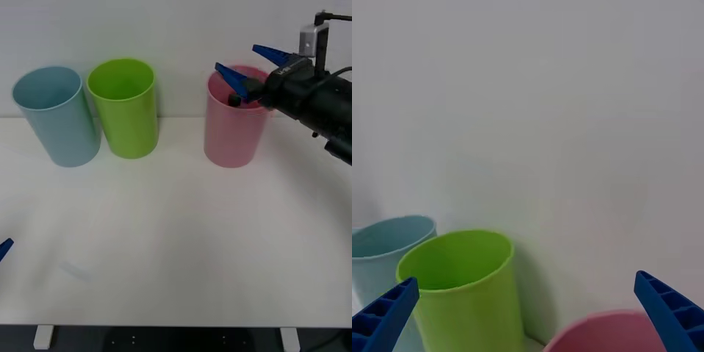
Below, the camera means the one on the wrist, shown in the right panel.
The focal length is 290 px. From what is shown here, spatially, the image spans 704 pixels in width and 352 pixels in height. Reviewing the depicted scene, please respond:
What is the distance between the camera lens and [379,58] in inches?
23.68

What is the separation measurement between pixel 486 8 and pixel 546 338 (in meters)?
0.515

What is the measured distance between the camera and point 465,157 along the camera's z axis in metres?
0.492

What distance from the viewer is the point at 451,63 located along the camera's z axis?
45.2 centimetres

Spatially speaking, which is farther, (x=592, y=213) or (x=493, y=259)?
(x=493, y=259)

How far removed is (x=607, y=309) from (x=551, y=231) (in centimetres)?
12.8

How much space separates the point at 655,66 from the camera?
266 mm

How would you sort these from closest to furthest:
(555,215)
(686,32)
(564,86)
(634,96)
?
1. (686,32)
2. (634,96)
3. (564,86)
4. (555,215)

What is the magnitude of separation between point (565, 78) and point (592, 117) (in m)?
0.054

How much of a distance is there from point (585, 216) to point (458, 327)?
212 millimetres

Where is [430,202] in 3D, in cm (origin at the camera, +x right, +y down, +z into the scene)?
(-21.7, 6.0, 63.5)

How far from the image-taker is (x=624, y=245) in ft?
1.079

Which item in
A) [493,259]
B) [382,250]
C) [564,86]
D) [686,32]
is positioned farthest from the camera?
[382,250]

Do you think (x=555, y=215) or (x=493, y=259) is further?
(x=493, y=259)

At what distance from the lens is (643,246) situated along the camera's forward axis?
0.314 m

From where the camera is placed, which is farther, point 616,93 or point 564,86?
point 564,86

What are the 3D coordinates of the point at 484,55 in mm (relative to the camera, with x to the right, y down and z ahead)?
(-59, -162, 401)

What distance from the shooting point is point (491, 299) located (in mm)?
352

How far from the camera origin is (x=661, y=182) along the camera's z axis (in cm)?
28.4

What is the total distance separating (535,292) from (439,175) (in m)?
0.290

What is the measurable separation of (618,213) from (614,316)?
0.112m

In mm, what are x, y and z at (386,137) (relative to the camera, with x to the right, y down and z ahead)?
(-342, -92, 699)

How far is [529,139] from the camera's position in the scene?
38.6 centimetres
